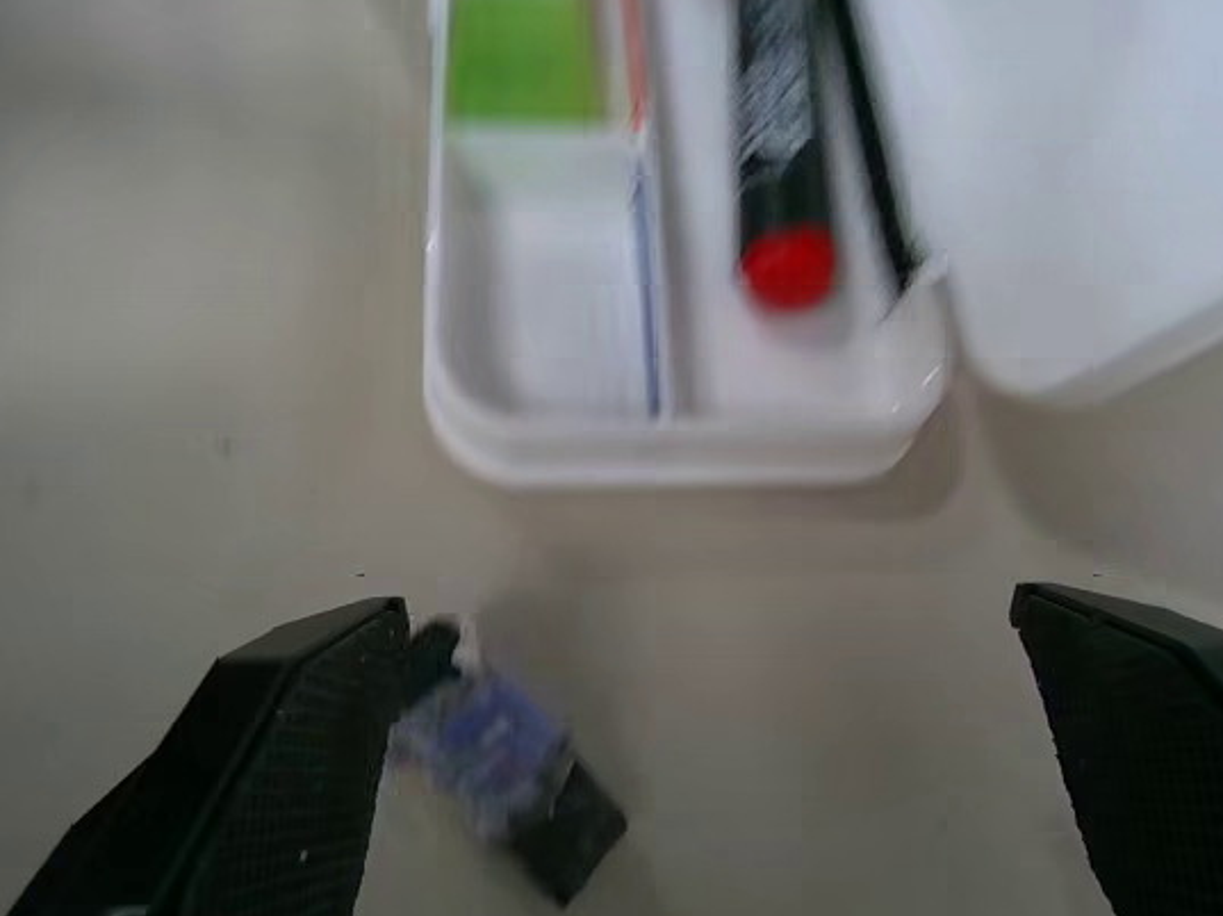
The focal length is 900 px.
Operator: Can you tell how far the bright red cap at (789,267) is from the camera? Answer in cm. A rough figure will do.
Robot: 14 cm.
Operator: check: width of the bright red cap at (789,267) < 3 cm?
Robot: Yes.
